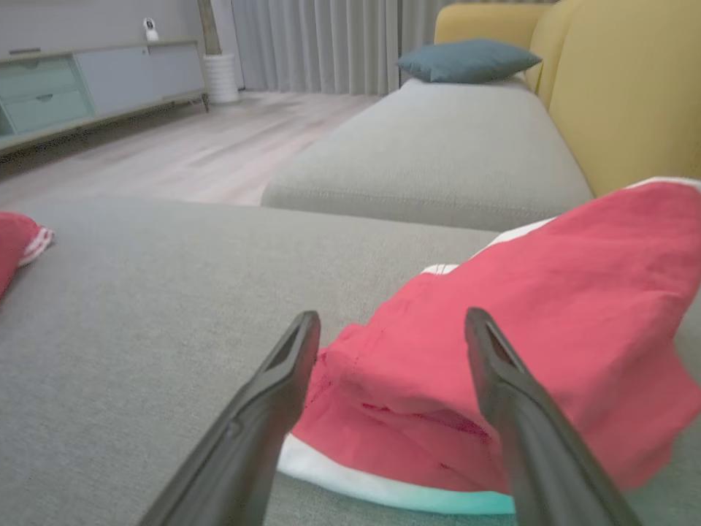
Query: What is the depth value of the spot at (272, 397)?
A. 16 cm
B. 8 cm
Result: B
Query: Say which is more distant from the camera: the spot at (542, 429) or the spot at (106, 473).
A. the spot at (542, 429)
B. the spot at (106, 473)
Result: B
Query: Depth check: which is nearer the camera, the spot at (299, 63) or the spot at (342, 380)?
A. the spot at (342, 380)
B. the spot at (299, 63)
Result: A
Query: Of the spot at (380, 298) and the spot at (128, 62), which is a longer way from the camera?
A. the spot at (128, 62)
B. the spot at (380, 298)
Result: A
